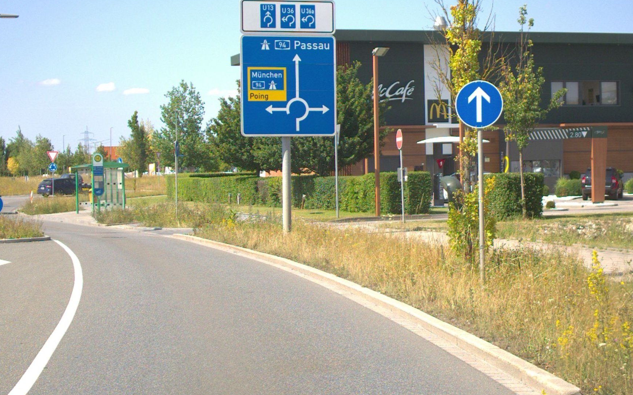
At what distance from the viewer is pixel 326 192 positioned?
2099 inches

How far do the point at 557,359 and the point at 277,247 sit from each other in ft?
55.7

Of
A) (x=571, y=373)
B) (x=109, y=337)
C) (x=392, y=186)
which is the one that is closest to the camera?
(x=571, y=373)

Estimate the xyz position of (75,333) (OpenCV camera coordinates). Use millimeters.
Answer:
(-2467, 1382, 12903)

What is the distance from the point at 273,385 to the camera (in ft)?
30.9

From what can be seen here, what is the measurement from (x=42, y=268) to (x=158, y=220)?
2275 cm

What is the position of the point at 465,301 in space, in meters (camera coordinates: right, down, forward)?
(1.55, 1.07, 13.03)

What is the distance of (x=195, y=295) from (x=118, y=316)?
8.85 ft

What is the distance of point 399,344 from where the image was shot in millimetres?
11780

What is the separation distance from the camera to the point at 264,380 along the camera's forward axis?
9807 mm

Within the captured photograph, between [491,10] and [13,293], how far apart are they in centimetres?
771

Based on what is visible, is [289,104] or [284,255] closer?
[284,255]

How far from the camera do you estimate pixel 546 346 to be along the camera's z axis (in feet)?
34.3

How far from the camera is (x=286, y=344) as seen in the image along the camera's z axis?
11872 millimetres

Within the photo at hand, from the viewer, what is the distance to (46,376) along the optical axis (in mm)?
10028

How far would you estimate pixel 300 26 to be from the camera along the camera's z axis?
107ft

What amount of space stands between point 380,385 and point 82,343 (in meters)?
3.72

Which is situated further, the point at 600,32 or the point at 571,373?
the point at 600,32

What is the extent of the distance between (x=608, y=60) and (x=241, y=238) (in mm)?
49915

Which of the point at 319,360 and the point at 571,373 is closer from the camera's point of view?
the point at 571,373

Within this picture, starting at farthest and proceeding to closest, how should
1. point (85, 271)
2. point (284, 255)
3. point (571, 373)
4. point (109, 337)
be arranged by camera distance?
point (284, 255) > point (85, 271) > point (109, 337) > point (571, 373)

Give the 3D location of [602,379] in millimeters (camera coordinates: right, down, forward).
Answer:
(1994, 1262, 8805)

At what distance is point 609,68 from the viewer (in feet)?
249
